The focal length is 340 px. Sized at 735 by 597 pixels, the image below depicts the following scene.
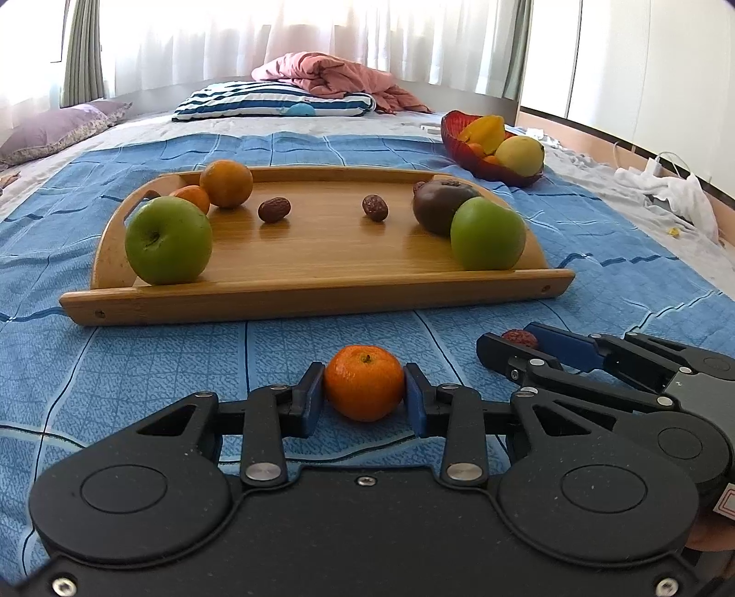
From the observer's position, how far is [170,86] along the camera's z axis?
4.062 feet

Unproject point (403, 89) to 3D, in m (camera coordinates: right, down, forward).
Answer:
(0.173, -0.936, 1.407)

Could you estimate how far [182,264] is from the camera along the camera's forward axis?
0.18m

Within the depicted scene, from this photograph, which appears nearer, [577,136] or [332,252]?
[332,252]

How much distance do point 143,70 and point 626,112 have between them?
2.13 metres

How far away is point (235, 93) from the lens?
3.234ft

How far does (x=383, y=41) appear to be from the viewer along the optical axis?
4.461ft

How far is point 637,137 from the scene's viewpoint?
0.88m

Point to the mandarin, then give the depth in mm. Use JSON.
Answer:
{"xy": [364, 382], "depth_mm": 131}

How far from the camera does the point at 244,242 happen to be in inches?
10.34

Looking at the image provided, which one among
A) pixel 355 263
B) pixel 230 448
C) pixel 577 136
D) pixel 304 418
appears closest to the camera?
pixel 304 418

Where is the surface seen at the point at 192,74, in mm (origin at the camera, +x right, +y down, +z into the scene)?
(-825, -1023, 1238)

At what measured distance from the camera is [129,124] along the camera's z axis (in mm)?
1032

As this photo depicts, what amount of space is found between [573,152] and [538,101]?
1.797 feet

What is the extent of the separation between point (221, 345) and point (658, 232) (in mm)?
722

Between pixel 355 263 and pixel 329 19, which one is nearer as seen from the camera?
pixel 355 263

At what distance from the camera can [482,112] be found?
168.4 cm

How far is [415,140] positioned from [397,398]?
62.9 centimetres
